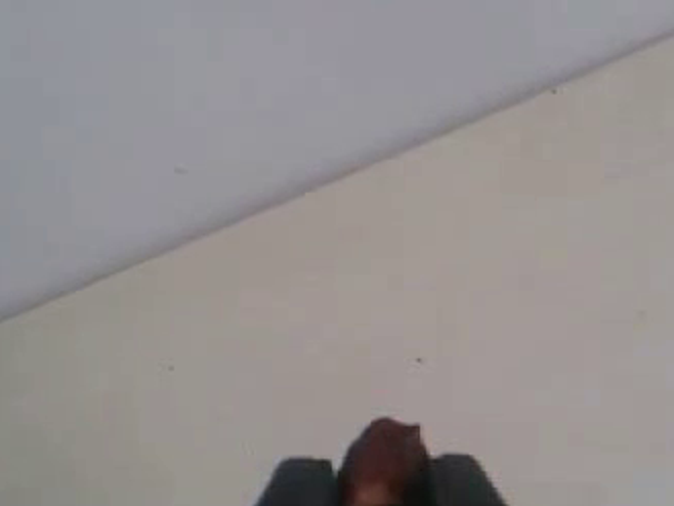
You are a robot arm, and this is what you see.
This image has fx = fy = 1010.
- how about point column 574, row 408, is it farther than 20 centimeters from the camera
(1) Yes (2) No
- (1)
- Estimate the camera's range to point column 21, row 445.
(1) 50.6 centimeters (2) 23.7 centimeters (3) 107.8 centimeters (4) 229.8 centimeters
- (1)
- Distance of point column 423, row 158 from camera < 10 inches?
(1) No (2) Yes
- (1)
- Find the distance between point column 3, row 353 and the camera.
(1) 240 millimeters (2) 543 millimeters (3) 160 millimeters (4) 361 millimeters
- (2)
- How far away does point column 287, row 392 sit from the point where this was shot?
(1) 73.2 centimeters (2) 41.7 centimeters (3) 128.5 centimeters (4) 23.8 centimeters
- (2)
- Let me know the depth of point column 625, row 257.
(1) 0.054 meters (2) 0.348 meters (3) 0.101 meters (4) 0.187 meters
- (2)
